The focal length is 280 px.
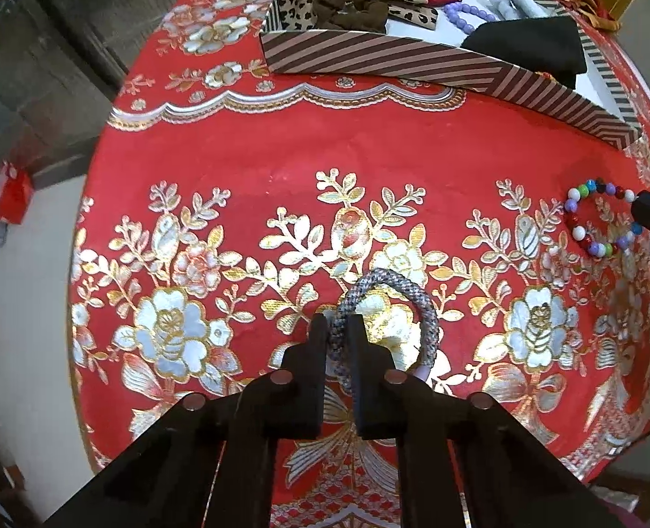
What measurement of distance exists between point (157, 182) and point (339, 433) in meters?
0.176

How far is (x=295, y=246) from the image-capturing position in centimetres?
13.8

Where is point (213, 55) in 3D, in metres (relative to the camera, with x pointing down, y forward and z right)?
(-0.162, 0.163, -0.089)

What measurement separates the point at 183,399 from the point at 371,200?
0.396 ft

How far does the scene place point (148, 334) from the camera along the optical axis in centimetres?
13.5

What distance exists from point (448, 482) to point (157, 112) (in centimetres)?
24.1

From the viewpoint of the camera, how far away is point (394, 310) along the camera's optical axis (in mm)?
131

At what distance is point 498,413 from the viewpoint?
0.061m

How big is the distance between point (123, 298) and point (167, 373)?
0.172 ft

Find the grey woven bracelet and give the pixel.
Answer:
(386, 318)

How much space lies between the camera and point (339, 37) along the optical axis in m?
0.119

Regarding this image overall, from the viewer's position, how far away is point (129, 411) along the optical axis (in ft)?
0.419

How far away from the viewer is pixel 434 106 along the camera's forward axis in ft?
0.482

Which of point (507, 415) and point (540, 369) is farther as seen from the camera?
point (540, 369)

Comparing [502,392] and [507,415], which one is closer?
[507,415]

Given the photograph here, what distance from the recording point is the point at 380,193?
0.140 metres

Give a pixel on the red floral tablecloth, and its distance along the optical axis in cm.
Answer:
(246, 163), 14.6 cm

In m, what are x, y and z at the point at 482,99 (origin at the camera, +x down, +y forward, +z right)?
(-0.112, 0.147, 0.107)

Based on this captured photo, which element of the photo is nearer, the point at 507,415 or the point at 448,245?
the point at 507,415
